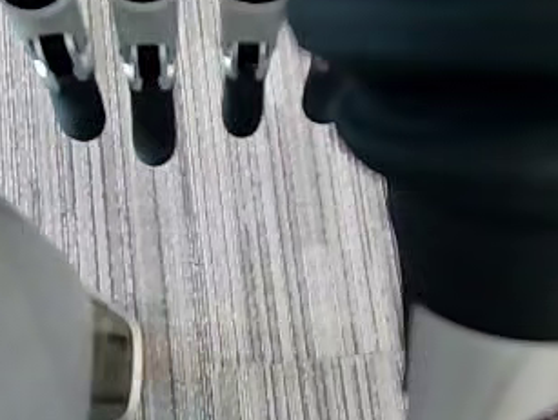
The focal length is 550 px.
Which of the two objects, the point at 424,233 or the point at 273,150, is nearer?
the point at 424,233

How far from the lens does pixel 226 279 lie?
0.491 m

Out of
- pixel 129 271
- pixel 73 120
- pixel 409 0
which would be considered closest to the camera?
pixel 409 0

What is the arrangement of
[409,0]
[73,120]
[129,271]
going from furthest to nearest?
1. [129,271]
2. [73,120]
3. [409,0]

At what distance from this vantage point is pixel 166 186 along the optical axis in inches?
19.52

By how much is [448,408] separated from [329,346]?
1.498 feet

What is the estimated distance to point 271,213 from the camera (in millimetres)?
527

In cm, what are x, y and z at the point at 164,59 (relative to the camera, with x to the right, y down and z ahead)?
(-3.2, -4.2, 15.5)

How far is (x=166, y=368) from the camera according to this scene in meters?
0.447

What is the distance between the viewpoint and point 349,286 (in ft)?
1.756

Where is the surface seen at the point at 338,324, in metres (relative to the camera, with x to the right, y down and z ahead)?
(0.056, 0.108, 0.519)

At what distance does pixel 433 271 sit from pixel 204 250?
0.441 m

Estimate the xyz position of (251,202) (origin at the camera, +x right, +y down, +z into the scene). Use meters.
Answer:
(-0.026, -0.007, 0.522)

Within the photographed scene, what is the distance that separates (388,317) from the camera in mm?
541

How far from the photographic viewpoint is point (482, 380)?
6.1 centimetres

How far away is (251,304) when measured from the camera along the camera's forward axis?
1.616 ft

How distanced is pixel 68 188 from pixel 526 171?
46.1cm

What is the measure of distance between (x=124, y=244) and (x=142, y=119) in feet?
1.014

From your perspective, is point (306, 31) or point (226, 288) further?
point (226, 288)

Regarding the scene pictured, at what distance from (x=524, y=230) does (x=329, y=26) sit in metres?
0.026

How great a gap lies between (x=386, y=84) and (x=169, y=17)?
94 millimetres

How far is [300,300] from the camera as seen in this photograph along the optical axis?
511mm

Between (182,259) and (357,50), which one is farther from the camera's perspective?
(182,259)
